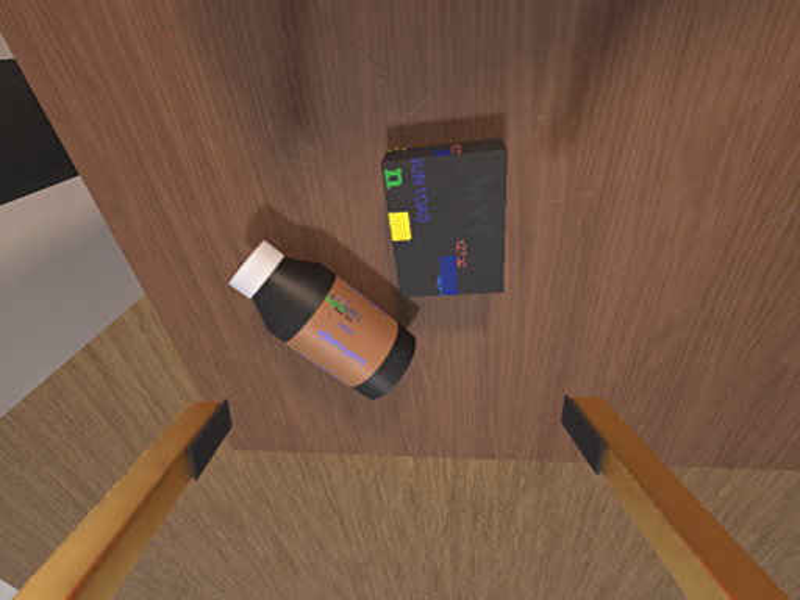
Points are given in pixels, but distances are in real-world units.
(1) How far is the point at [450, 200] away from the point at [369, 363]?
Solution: Approx. 9.6 cm
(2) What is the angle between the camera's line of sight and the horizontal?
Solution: Approx. 55 deg
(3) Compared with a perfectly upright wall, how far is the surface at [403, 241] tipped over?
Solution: Approx. 90 deg
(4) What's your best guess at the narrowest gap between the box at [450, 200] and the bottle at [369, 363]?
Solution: Approx. 1.8 cm
